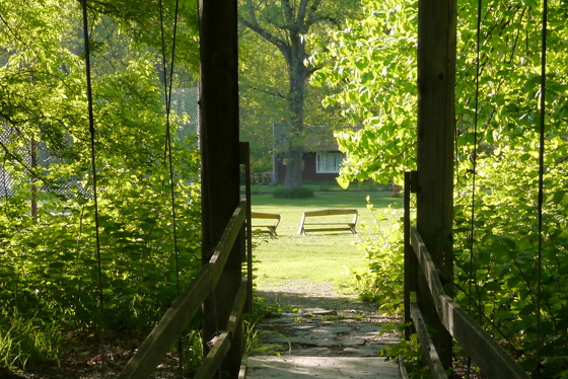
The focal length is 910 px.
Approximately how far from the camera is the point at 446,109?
5.29 m

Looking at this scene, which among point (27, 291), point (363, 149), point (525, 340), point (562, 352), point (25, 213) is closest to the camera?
point (562, 352)

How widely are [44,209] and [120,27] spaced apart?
174 centimetres

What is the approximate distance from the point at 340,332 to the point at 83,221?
241cm

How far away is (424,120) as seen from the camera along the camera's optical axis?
5.33 meters

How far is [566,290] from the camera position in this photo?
16.7 feet

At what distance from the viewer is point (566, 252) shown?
5408 mm

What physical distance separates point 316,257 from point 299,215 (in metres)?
13.2

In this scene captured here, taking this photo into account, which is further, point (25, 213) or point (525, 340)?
point (25, 213)

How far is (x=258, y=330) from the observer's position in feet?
21.8

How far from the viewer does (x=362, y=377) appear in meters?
4.91

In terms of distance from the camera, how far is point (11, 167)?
8.20 metres

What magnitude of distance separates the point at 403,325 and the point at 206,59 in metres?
2.09

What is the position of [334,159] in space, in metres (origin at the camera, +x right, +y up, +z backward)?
(2.80, 1.66, -51.01)

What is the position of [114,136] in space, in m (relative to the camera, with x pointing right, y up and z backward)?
(-1.53, 0.48, -8.28)

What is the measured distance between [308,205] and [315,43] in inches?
872

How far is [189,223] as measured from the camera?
27.0 feet

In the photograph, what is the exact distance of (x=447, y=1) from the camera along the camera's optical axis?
5.19 m

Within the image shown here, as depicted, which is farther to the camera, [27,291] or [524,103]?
[524,103]

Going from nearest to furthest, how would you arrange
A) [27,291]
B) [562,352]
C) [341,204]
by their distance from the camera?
1. [562,352]
2. [27,291]
3. [341,204]

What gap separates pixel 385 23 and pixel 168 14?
4107 millimetres

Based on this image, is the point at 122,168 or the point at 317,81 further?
the point at 317,81

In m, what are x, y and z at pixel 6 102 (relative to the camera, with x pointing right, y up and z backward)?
(-2.31, 0.72, -7.66)
